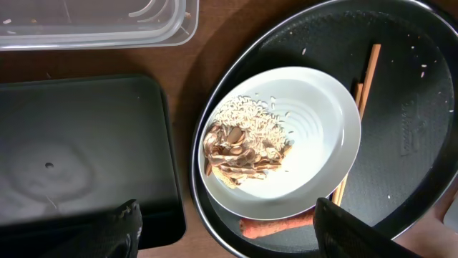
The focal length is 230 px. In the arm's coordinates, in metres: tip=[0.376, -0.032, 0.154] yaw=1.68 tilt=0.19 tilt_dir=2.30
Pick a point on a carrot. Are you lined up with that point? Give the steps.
Carrot: pixel (275, 226)
Spot straight below the gripper: (208, 115)
Gap right in the image ≈ 0.082 m
Gap up in the image ≈ -0.149 m
Image right, in the arm's axes = (cos(yaw), sin(yaw)) = (cos(1.68), sin(1.68)) = (-0.109, 0.994)
Image up, in the arm's axes = (-sin(yaw), cos(yaw)) = (-0.994, -0.109)
Move = gap right × image right + gap up × image up = 0.082 × (-0.109, 0.994) + (-0.149) × (-0.994, -0.109) = (0.139, 0.098) m
New position = tip + move = (0.376, -0.032) + (0.139, 0.098) = (0.515, 0.066) m
Distance to move = √(0.139² + 0.098²) = 0.170 m
Lined up (within 0.02 m)? 0.170 ≥ 0.02, so no
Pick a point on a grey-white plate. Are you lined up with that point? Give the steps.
Grey-white plate: pixel (314, 122)
Spot straight below the gripper: (208, 115)
Gap right in the image ≈ 0.123 m
Gap up in the image ≈ -0.018 m
Image right, in the arm's axes = (cos(yaw), sin(yaw)) = (cos(1.68), sin(1.68)) = (-0.109, 0.994)
Image up, in the arm's axes = (-sin(yaw), cos(yaw)) = (-0.994, -0.109)
Move = gap right × image right + gap up × image up = 0.123 × (-0.109, 0.994) + (-0.018) × (-0.994, -0.109) = (0.004, 0.124) m
New position = tip + move = (0.376, -0.032) + (0.004, 0.124) = (0.380, 0.092) m
Distance to move = √(0.004² + 0.124²) = 0.124 m
Lined up (within 0.02 m)? 0.124 ≥ 0.02, so no
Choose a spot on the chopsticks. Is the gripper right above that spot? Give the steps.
Chopsticks: pixel (369, 77)
Spot straight below the gripper: (208, 115)
Gap right in the image ≈ 0.182 m
Gap up in the image ≈ 0.032 m
Image right, in the arm's axes = (cos(yaw), sin(yaw)) = (cos(1.68), sin(1.68)) = (-0.109, 0.994)
Image up, in the arm's axes = (-sin(yaw), cos(yaw)) = (-0.994, -0.109)
Move = gap right × image right + gap up × image up = 0.182 × (-0.109, 0.994) + 0.032 × (-0.994, -0.109) = (-0.052, 0.177) m
New position = tip + move = (0.376, -0.032) + (-0.052, 0.177) = (0.324, 0.145) m
Distance to move = √((-0.052)² + 0.177²) = 0.184 m
Lined up (within 0.02 m)? 0.184 ≥ 0.02, so no
